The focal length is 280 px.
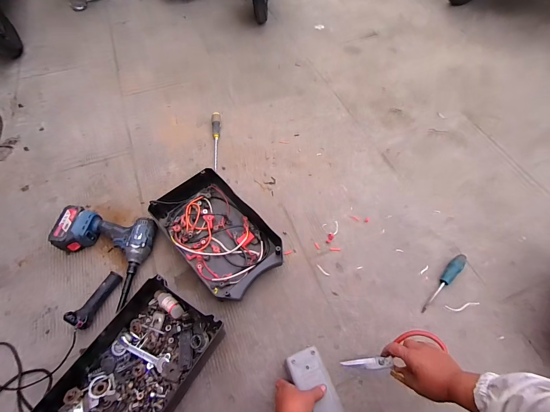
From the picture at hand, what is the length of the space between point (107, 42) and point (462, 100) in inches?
58.96

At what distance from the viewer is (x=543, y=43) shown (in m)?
1.242

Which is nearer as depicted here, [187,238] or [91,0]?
[187,238]

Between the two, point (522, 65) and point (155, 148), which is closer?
point (155, 148)

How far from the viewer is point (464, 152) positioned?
3.174 feet

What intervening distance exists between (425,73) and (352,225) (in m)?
0.831

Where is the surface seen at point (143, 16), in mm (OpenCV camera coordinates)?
(-643, -931, 1388)

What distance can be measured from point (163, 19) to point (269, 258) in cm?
134.9

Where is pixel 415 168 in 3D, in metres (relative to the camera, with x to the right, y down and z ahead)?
(0.467, -0.126, 0.939)

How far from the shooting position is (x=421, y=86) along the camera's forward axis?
115.2cm

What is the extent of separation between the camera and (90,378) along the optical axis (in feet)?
1.936

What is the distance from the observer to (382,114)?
1.064m

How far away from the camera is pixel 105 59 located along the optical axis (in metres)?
1.149

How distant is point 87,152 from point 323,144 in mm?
777

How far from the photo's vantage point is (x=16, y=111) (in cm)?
104.4

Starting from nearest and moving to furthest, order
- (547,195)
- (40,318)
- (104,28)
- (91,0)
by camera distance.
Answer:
(40,318) < (547,195) < (104,28) < (91,0)

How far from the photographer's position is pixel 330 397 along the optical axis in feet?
1.847

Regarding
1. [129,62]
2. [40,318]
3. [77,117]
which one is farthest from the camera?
[129,62]

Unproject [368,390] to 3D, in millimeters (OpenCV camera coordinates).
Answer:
(204, 402, 618)

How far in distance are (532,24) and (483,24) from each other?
0.651ft

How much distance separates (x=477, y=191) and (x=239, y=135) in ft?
2.581

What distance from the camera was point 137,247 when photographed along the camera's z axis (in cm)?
71.7

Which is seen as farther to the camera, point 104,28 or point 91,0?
point 91,0
